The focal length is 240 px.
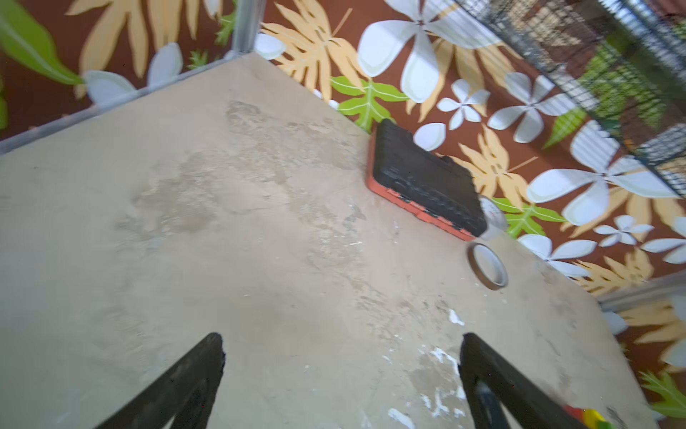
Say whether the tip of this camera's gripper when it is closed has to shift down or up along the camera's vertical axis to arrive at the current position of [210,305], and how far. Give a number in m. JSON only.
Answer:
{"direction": "down", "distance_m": 0.037}

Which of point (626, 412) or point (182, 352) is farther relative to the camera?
point (626, 412)

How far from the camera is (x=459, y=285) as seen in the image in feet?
1.44

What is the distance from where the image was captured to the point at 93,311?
202mm

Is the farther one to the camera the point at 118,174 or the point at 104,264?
the point at 118,174

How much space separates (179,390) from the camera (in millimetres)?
70

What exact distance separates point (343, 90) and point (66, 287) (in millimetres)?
560

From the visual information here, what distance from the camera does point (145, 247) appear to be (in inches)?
9.58

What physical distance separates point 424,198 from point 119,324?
1.433 ft

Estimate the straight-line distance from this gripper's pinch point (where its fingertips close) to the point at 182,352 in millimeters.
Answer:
197

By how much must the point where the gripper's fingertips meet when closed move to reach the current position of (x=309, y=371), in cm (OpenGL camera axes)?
(-3.3, -10.6, -15.8)

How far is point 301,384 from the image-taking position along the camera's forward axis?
0.24 m

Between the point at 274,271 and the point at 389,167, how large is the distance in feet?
0.85

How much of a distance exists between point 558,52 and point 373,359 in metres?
0.57

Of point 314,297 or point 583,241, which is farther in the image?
point 583,241

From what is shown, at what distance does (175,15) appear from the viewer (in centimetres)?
38.4

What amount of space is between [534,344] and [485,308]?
0.391ft

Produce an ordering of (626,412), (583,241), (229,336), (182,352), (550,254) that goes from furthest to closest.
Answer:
(550,254)
(583,241)
(626,412)
(229,336)
(182,352)

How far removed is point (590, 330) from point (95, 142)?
3.262ft

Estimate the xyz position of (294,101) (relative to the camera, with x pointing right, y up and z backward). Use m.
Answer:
(-0.099, 0.219, -0.513)

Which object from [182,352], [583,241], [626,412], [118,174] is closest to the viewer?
[182,352]

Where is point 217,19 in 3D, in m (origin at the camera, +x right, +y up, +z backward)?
(-0.243, 0.353, -0.471)

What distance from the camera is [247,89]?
1.502 feet

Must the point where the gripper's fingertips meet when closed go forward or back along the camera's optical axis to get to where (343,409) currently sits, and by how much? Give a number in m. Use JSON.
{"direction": "forward", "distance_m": 0.154}

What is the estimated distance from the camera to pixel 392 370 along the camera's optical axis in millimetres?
295

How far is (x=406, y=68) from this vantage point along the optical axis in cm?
52.0

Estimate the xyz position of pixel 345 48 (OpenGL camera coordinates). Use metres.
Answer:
(0.008, 0.336, -0.532)
